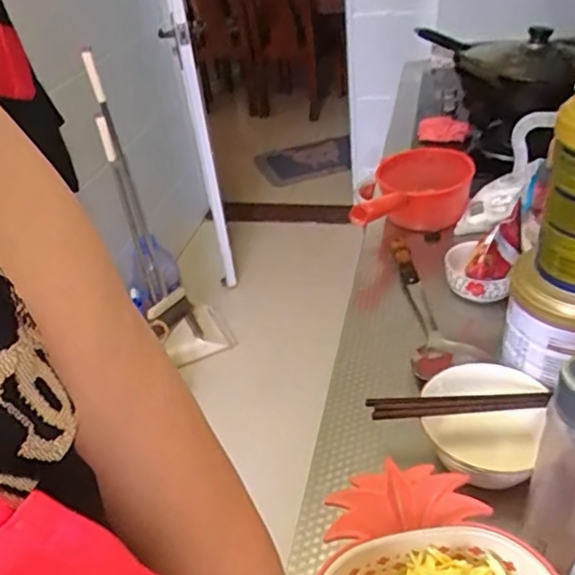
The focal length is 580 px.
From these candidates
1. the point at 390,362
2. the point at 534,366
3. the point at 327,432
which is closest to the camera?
the point at 534,366

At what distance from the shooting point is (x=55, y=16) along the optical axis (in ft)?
6.132

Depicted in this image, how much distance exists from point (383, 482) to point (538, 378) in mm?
222

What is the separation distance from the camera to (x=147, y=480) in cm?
23.2

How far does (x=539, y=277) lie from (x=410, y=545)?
0.286 m

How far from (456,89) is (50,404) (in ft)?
4.298

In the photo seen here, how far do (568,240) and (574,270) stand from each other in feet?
0.107

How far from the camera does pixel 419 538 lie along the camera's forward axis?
470mm

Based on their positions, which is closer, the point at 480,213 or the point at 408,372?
the point at 408,372

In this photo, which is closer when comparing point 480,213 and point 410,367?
point 410,367

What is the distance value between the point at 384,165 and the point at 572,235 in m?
0.560

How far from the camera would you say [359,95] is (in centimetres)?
222.8

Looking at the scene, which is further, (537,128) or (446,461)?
(537,128)

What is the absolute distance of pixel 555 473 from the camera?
516 millimetres

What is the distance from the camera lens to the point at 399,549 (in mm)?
474

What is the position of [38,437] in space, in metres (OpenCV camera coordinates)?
(-0.073, 0.044, 0.170)

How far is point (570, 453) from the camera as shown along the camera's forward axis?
501mm

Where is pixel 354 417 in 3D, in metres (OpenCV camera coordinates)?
(0.079, 0.153, 0.677)

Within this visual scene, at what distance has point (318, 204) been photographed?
2845 millimetres

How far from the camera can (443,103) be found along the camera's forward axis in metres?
1.423

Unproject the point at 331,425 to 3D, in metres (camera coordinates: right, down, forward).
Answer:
(0.052, 0.163, 0.679)

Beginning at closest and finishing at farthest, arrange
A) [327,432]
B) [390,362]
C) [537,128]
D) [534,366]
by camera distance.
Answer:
[534,366], [327,432], [390,362], [537,128]

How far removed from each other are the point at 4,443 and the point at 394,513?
0.399 metres
